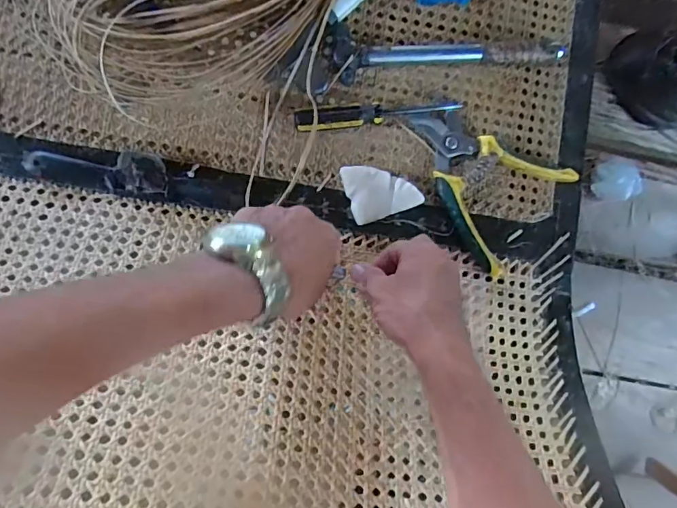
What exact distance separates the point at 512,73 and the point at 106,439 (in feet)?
1.683

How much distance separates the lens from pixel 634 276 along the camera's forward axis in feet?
4.209

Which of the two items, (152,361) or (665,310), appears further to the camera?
(665,310)

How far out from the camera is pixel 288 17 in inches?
18.17

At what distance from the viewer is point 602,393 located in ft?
4.148

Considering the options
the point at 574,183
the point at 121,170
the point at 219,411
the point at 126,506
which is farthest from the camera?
the point at 574,183

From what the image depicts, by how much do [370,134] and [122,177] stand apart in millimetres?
246

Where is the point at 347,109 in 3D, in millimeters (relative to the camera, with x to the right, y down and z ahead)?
(9, -141, 453)

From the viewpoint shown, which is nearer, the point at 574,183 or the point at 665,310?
the point at 574,183

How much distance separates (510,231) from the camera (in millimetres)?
490

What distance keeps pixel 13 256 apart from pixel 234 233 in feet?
0.755

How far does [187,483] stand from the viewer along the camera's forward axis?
33.3 centimetres

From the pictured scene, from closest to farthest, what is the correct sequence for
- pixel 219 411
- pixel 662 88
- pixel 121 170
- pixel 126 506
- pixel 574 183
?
pixel 126 506
pixel 219 411
pixel 121 170
pixel 574 183
pixel 662 88

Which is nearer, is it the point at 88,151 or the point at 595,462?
the point at 595,462

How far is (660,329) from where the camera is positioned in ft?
4.232

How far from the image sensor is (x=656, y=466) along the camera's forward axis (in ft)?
3.865

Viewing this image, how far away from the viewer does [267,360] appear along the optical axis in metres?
0.390

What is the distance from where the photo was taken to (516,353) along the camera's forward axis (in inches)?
17.73

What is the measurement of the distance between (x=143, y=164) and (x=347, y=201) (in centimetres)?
19.6

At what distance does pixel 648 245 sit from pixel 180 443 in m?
1.410

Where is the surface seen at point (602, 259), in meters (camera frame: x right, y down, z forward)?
(0.742, 0.016, 1.300)

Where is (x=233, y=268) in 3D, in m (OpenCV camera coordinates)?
(-0.065, 0.009, 0.288)

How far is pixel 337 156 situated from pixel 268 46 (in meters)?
0.129
